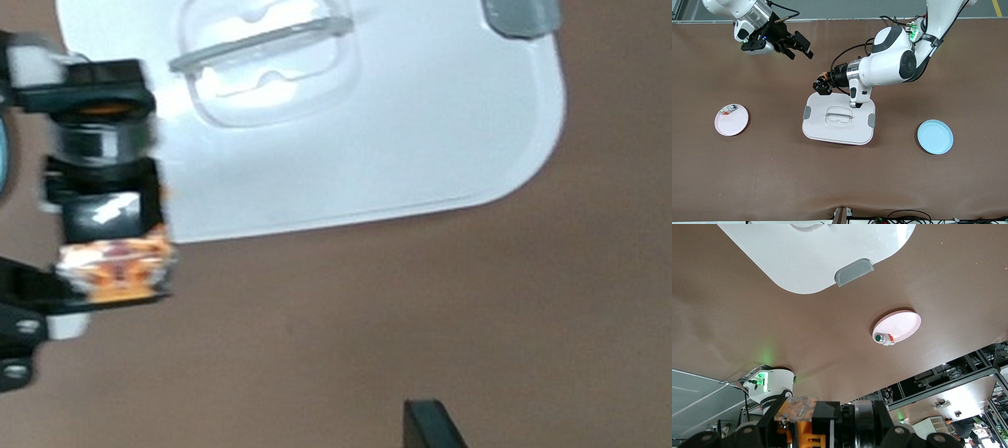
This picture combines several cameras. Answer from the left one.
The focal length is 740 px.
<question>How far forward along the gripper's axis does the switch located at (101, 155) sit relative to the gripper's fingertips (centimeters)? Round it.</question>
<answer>10 centimeters</answer>
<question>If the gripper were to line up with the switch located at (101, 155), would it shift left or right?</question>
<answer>left</answer>
